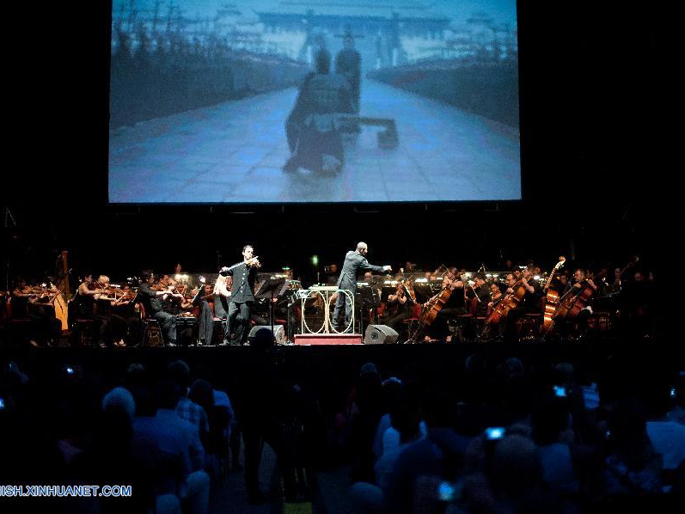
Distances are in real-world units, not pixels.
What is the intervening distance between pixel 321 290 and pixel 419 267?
4.10 meters

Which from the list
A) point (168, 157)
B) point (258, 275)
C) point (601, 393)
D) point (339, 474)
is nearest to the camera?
point (601, 393)

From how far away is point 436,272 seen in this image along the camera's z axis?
571 inches

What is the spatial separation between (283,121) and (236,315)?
14.4ft

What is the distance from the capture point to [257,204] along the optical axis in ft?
46.8

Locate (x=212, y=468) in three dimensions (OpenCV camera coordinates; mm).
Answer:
(-839, 1369, 4913)

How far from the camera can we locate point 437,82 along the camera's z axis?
46.8 ft

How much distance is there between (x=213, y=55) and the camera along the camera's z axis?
547 inches

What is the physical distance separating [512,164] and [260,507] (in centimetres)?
1030

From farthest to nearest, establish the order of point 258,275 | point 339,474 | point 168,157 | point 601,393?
point 168,157
point 258,275
point 339,474
point 601,393

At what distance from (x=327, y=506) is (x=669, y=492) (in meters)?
3.16

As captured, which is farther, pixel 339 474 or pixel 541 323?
pixel 541 323

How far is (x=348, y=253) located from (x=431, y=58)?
465 cm

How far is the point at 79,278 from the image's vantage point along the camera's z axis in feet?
50.8

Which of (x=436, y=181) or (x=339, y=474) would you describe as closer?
(x=339, y=474)

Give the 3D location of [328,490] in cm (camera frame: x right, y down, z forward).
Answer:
(-10, 175, 570)

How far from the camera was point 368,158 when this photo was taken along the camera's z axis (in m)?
14.1

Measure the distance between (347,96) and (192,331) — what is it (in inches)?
202

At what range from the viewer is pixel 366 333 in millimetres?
11563

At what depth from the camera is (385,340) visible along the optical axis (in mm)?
10774

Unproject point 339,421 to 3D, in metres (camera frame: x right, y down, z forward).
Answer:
(-0.02, 1.30, 6.02)

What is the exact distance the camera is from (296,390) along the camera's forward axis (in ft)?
18.7

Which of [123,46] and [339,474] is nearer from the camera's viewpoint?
[339,474]
